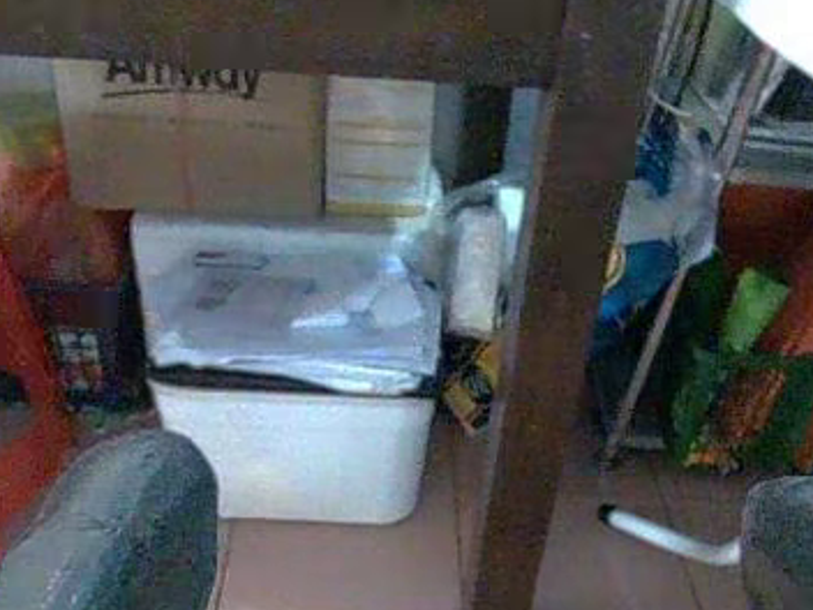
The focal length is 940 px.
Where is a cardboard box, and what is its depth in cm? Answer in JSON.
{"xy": [165, 137], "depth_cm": 108.5}
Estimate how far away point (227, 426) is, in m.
1.040
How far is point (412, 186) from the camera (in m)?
1.173
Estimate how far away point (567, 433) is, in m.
0.822
